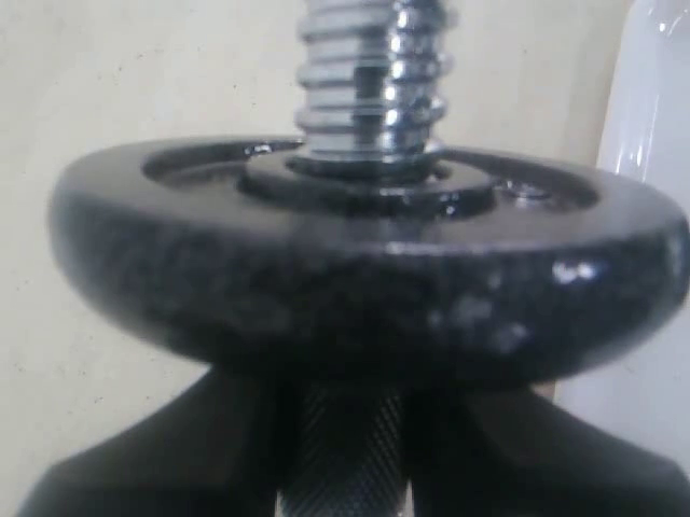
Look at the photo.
Prompt: Distance from pixel [656, 44] to pixel [26, 386] (centimetres)?
Response: Estimated: 28.6 centimeters.

Prompt: Pixel [656, 44] is how far from the camera (centimetres)?
Response: Roughly 21.1 centimeters from the viewpoint.

Prompt: depth of pixel [332, 498]
In centimetres, please.
Response: I'd say 9.2 centimeters.

Prompt: closer one? pixel [369, 500] / pixel [38, 362]
Response: The closer one is pixel [369, 500].

Prompt: the depth at pixel [381, 459] (centimetres)?
Response: 9.2 centimeters from the camera.

Prompt: How do pixel [371, 416] and pixel [26, 386] compare, which is closer to the camera?
Response: Pixel [371, 416] is in front.

Prompt: So how far is pixel [369, 500] from pixel [381, 459] (centimetres)?
Response: roughly 0.8 centimeters

